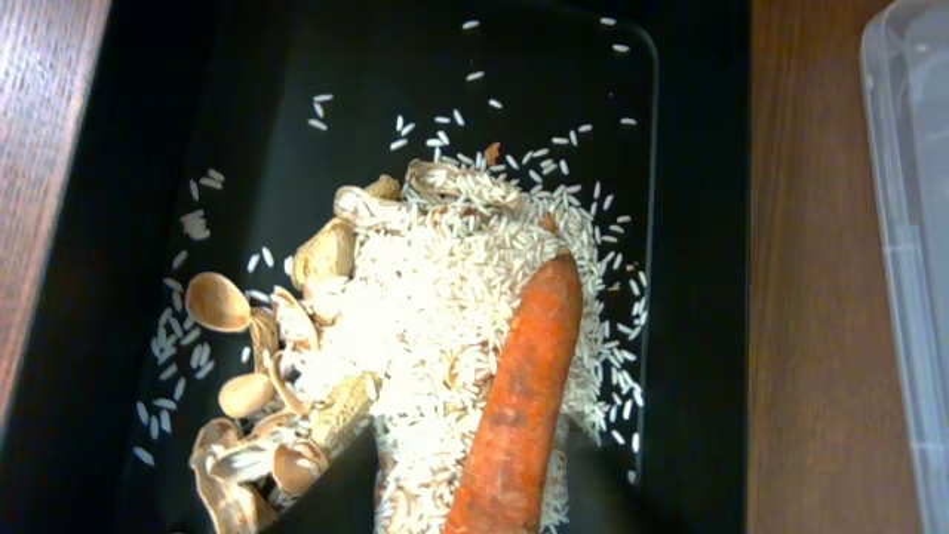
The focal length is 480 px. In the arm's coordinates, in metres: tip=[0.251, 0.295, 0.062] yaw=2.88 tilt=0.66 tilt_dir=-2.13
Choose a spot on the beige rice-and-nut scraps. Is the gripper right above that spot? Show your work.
Beige rice-and-nut scraps: pixel (402, 313)
Where the gripper would land: (433, 408)
Offset right in the picture: about -0.010 m
Offset up in the picture: about 0.028 m
Picture right, in the arm's axes = (cos(yaw), sin(yaw)) = (cos(2.88), sin(2.88)) = (-0.966, 0.259)
Picture up, in the arm's axes = (-sin(yaw), cos(yaw)) = (-0.259, -0.966)
Move = offset right * picture right + offset up * picture up = -0.010 * (-0.966, 0.259) + 0.028 * (-0.259, -0.966) = (0.002, -0.030) m
New position = tip + move = (0.251, 0.295) + (0.002, -0.030) = (0.253, 0.265) m
Distance to move = sqrt(0.002^2 + (-0.030)^2) = 0.030 m
Lined up (within 0.02 m)? 0.030 >= 0.02, so no
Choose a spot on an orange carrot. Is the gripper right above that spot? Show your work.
Orange carrot: pixel (522, 392)
Where the gripper would land: (433, 408)
Offset right in the picture: about 0.025 m
Offset up in the picture: about 0.006 m
Picture right, in the arm's axes = (cos(yaw), sin(yaw)) = (cos(2.88), sin(2.88)) = (-0.966, 0.259)
Picture up, in the arm's axes = (-sin(yaw), cos(yaw)) = (-0.259, -0.966)
Move = offset right * picture right + offset up * picture up = 0.025 * (-0.966, 0.259) + 0.006 * (-0.259, -0.966) = (-0.026, 0.001) m
New position = tip + move = (0.251, 0.295) + (-0.026, 0.001) = (0.225, 0.296) m
Distance to move = sqrt((-0.026)^2 + 0.001^2) = 0.026 m
Lined up (within 0.02 m)? 0.026 >= 0.02, so no
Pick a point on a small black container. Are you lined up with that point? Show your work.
Small black container: pixel (697, 223)
Where the gripper would land: (433, 408)
Offset right in the picture: about 0.095 m
Offset up in the picture: about 0.064 m
Picture right, in the arm's axes = (cos(yaw), sin(yaw)) = (cos(2.88), sin(2.88)) = (-0.966, 0.259)
Picture up, in the arm's axes = (-sin(yaw), cos(yaw)) = (-0.259, -0.966)
Move = offset right * picture right + offset up * picture up = 0.095 * (-0.966, 0.259) + 0.064 * (-0.259, -0.966) = (-0.108, -0.037) m
New position = tip + move = (0.251, 0.295) + (-0.108, -0.037) = (0.143, 0.258) m
Distance to move = sqrt((-0.108)^2 + (-0.037)^2) = 0.114 m
Lined up (within 0.02 m)? 0.114 >= 0.02, so no
